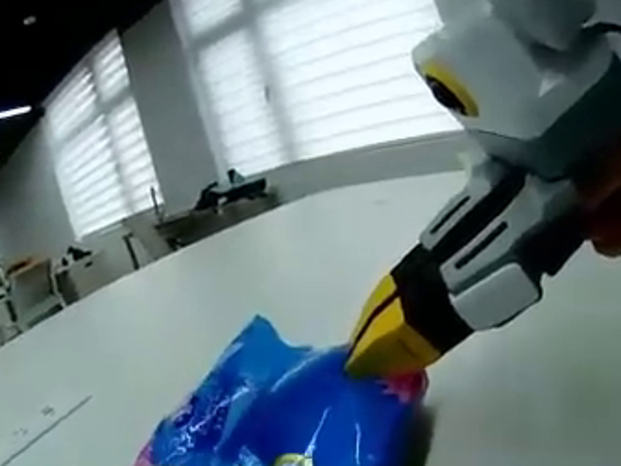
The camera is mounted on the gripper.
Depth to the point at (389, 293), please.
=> 17.7 cm
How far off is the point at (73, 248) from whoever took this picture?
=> 311.2 cm
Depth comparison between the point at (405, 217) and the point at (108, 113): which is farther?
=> the point at (108, 113)
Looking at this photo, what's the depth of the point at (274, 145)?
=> 253.2 cm
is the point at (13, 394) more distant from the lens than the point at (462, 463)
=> yep
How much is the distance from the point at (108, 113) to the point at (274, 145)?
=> 202.5 cm
